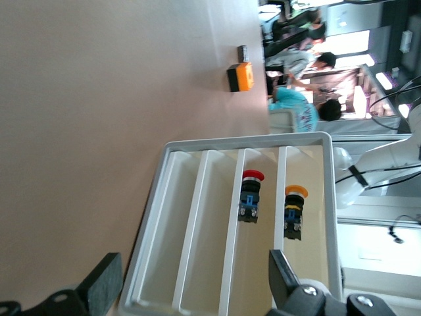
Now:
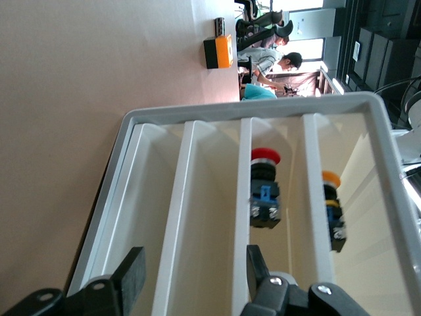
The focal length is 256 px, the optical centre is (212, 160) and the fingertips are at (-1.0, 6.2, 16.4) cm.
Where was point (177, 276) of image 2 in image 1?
[195, 251]
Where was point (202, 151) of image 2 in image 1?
[216, 169]
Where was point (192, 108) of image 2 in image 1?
[207, 141]
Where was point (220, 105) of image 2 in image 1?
[225, 139]
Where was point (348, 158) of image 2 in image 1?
[318, 175]
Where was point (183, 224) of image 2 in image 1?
[199, 218]
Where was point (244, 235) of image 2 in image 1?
[233, 227]
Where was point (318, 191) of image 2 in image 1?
[281, 200]
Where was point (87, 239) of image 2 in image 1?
[142, 226]
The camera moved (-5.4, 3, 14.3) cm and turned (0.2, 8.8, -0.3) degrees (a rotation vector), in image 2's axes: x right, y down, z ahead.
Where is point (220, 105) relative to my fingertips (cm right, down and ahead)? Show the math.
Same point in image 1: (225, 139)
Lens distortion: small
With the camera's turn undone = (225, 139) rotated by (-0.2, -8.8, 0.3) degrees = (186, 140)
Disparity in y = 140 - 105 = 35 px
Pixels from centre = 140 - 160 = -20 px
Depth = (focal length * move down - pixels from centre * move ahead) / disparity = (256 * 3 - (-20) * 14.3) / 35 = (768 - (-286)) / 35 = 1054 / 35 = 30.1 cm
Right of the camera ~ 0.9 cm
Down from the camera ~ -6.6 cm
From the fingertips = (right, down, depth) - fingertips = (0.9, -6.6, 30.1) - (-1.0, 6.2, 16.4) = (1.9, -12.8, 13.7) cm
Between the fingers? no
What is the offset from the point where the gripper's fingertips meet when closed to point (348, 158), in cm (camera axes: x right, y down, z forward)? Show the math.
Same point in image 1: (318, 175)
Lens distortion: small
With the camera's turn undone = (318, 175) rotated by (-0.2, -8.8, 0.3) degrees = (274, 176)
Disparity in x = 274 - 348 = -74 px
Pixels from centre = 274 - 212 = 62 px
Depth = (focal length * move right - pixels from centre * move ahead) / disparity = (256 * (-5.4) - 62 * 14.3) / (-74) = (-1382.4 - 886.6) / (-74) = -2269 / (-74) = 30.7 cm
Right of the camera ~ 16.5 cm
Down from the camera ~ -0.2 cm
From the fingertips = (right, down, depth) - fingertips = (16.5, -0.2, 30.7) - (-1.0, 6.2, 16.4) = (17.5, -6.4, 14.3) cm
Between the fingers? no
